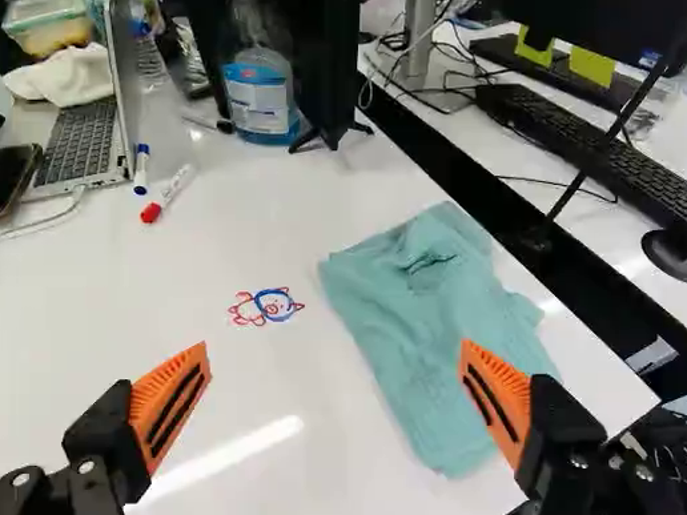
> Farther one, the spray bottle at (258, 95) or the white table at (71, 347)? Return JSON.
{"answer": "spray bottle"}
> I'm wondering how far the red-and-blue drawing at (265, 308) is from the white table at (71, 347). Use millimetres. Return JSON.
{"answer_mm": 199}
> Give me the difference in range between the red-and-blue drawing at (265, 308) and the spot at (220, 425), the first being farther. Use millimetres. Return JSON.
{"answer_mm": 79}
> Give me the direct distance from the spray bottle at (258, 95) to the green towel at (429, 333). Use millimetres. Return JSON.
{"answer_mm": 424}
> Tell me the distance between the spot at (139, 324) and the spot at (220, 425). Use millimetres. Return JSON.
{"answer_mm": 147}
